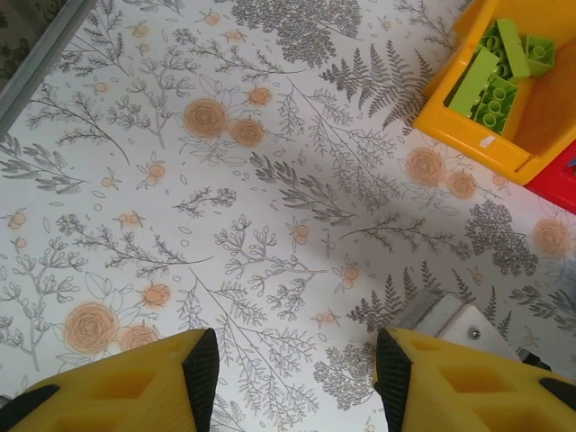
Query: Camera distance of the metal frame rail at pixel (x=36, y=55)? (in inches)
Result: 12.4 inches
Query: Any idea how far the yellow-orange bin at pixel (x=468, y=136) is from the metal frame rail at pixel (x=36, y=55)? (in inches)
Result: 15.7 inches
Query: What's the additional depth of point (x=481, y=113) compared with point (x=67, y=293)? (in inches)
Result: 2.5 inches
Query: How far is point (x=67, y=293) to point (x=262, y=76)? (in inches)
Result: 10.1 inches
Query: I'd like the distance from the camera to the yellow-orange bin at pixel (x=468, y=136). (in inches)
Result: 12.4 inches
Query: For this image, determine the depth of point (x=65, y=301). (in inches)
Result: 11.0 inches
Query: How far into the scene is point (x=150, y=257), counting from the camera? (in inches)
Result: 11.6 inches
